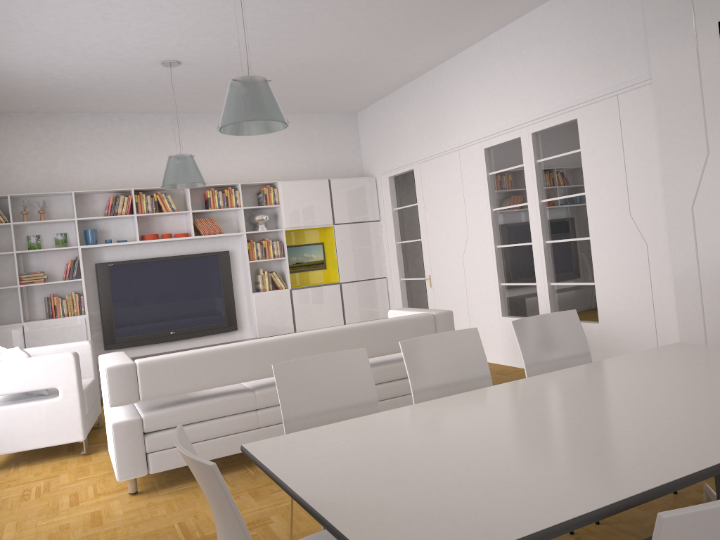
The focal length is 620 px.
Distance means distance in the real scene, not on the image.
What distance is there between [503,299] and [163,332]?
424 centimetres

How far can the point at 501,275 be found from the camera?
6.79 meters

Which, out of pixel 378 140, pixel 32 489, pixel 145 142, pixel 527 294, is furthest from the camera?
pixel 378 140

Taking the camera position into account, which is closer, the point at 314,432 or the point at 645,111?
the point at 314,432

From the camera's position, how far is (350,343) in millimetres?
4611

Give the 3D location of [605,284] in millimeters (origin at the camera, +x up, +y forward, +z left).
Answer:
(-240, 5452, -2143)

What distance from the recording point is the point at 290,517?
2.72 m

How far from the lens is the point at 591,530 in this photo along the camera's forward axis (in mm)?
2869

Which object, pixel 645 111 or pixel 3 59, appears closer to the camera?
pixel 645 111

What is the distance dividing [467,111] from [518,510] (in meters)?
5.97

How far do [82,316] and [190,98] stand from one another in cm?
291

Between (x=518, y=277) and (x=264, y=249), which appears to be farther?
(x=264, y=249)

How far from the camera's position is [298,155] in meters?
8.99

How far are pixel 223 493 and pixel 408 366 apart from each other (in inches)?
66.0

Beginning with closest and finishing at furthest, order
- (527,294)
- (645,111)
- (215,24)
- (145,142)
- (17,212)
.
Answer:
(645,111) < (215,24) < (527,294) < (17,212) < (145,142)

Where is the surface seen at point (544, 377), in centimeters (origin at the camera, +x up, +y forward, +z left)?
(-56, 286, -85)

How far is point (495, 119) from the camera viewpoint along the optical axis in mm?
6553

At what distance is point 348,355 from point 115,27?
3868mm

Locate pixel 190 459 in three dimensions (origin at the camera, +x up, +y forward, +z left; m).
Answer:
(-0.50, 1.55, 0.42)

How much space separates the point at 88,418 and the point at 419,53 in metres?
4.91

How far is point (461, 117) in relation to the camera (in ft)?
23.2

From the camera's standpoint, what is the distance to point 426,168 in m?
7.85

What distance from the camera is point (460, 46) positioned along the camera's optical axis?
6.77 metres
